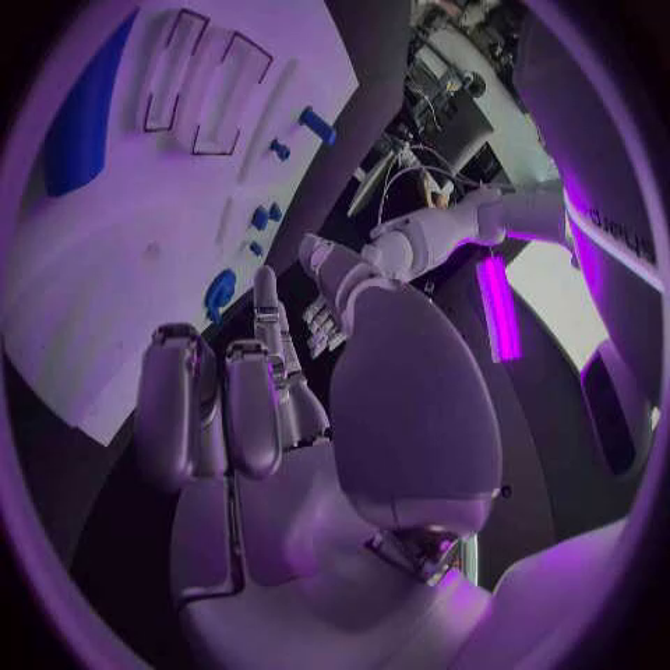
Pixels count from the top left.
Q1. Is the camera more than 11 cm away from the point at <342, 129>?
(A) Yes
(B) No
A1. (A)

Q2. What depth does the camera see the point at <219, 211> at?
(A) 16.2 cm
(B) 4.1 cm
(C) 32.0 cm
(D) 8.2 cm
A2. (A)

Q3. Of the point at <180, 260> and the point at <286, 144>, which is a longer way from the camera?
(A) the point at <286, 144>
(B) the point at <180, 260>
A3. (A)

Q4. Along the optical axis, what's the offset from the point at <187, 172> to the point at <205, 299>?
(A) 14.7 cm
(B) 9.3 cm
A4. (A)

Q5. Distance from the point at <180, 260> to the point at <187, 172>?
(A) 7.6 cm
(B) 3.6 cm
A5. (A)

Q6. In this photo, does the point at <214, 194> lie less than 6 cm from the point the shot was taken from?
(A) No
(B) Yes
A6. (A)

